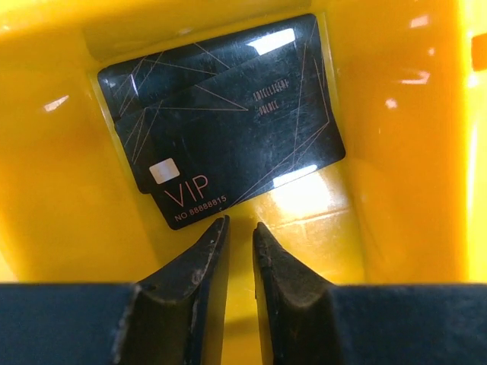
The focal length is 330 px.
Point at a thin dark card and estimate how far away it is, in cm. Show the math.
Position in the image: (240, 134)
Opposite edges: (135, 176), (327, 92)
Size in the image = √((327 − 135)² + (176 − 92)²) = 210 px
True size ≈ 8.9 cm
Depth = focal length × true size / size in the image = 330 × 8.9 / 210 = 14.0 cm
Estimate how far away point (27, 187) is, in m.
0.098
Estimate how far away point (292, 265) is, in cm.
9.0
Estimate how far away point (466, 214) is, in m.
0.093
